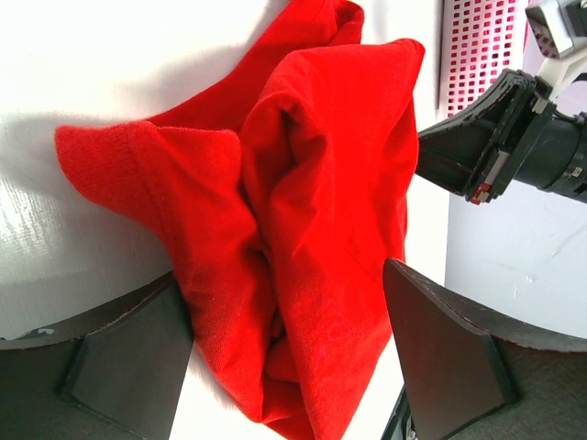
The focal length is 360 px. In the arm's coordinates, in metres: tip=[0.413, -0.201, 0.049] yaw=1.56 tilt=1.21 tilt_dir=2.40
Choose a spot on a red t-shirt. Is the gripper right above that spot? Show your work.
Red t-shirt: at (312, 211)
Spot straight below the gripper: (281, 263)
Offset right in the image ≈ -0.005 m (as if seen from straight overhead; perspective puts the point's pixel right of the landing spot)
Offset up in the image ≈ 0.023 m
Image right, in the arm's axes = (cos(yaw), sin(yaw)) = (cos(1.56), sin(1.56)) = (0.011, 1.000)
Image up, in the arm's axes = (-sin(yaw), cos(yaw)) = (-1.000, 0.011)
Move = offset right × image right + offset up × image up = -0.005 × (0.011, 1.000) + 0.023 × (-1.000, 0.011) = (-0.023, -0.005) m
Target = tip + move = (0.413, -0.201) + (-0.023, -0.005) = (0.390, -0.206) m
Distance to move = √((-0.023)² + (-0.005)²) = 0.024 m
Lined up (within 0.02 m)? 0.024 ≥ 0.02, so no
